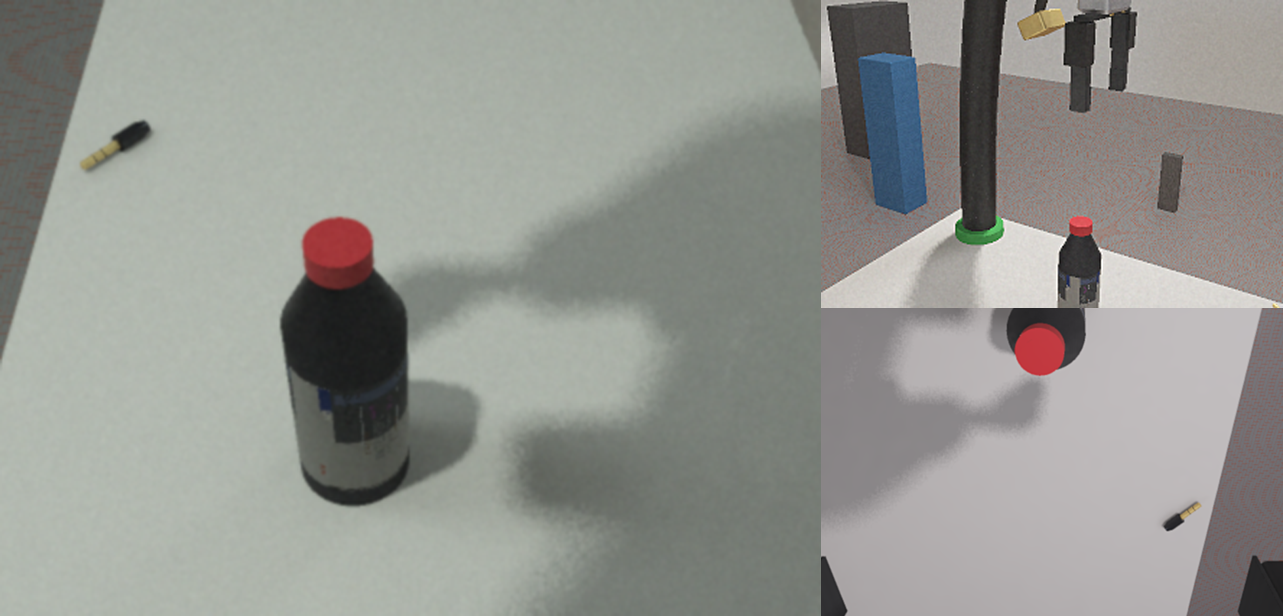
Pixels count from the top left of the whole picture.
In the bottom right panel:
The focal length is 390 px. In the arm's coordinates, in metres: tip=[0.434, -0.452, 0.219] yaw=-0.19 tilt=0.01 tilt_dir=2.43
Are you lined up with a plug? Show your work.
Plug: at (1180, 518)
Going straight down, the gripper lands at: (1066, 357)
Error right in the image ≈ 0.133 m
Error up in the image ≈ -0.246 m
Image right, in the arm's axes = (cos(yaw), sin(yaw)) = (cos(-0.19), sin(-0.19)) = (0.982, -0.189)
Image up, in the arm's axes = (-sin(yaw), cos(yaw)) = (0.189, 0.982)
Move = error right · image right + error up · image up = 0.133 · (0.982, -0.189) + (-0.246) · (0.189, 0.982) = (0.084, -0.267) m
Goal = tip + move = (0.434, -0.452) + (0.084, -0.267) = (0.518, -0.719) m
Distance to move = √(0.084² + (-0.267)²) = 0.280 m
Lined up (within 0.02 m)? 0.280 ≥ 0.02, so no
